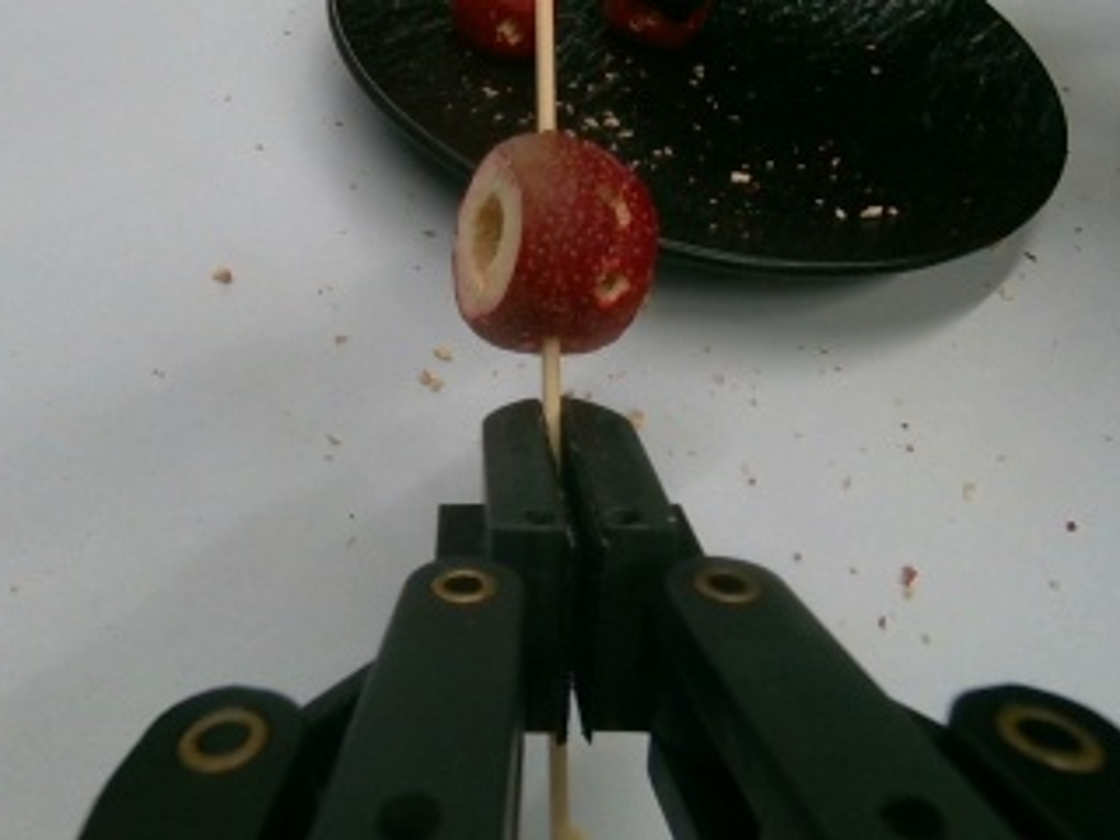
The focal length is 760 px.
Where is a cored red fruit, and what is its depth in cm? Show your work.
Pixel: (558, 218)
Opposite edges: (556, 134), (556, 337)
Apparent size = 337 − 134 = 203 px
True size ≈ 2.2 cm
Distance from the camera = focal length × true size / apparent size = 760 × 2.2 / 203 = 8.2 cm
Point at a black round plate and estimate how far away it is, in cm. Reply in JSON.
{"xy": [841, 134], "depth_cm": 21.4}
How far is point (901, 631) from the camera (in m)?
0.140
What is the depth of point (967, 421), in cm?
17.1
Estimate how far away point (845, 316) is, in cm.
18.6
